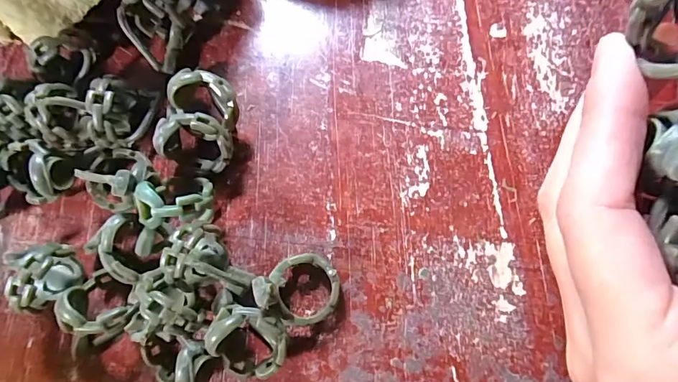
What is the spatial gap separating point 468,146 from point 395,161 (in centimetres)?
2.9

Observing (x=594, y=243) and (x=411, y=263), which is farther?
(x=411, y=263)

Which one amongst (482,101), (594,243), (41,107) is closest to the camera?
(594,243)

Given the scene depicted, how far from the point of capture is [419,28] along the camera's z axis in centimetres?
17.3

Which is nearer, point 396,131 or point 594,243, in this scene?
point 594,243

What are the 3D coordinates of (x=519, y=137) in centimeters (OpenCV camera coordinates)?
(7.1, -2.1, 16.1)

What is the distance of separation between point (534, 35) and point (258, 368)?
167 mm

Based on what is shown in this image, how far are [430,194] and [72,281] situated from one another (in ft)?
0.446

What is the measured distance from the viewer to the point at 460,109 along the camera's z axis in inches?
6.46

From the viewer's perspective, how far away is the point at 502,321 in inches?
5.75

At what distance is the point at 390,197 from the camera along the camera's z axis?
15.7 centimetres

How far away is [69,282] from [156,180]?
0.156ft

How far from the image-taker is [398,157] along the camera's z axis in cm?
16.1

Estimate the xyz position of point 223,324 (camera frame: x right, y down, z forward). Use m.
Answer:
(-0.036, 0.041, 0.128)

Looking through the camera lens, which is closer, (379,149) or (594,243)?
(594,243)

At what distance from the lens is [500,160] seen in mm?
159

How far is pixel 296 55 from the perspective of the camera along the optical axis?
0.566 ft

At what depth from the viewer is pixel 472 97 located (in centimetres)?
16.5

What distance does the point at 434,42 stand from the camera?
0.171 m

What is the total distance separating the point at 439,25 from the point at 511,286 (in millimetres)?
109

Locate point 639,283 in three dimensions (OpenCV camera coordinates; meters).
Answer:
(0.060, 0.019, 0.082)

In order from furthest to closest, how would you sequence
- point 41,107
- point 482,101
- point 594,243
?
point 482,101, point 41,107, point 594,243

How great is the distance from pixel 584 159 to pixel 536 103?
0.079m
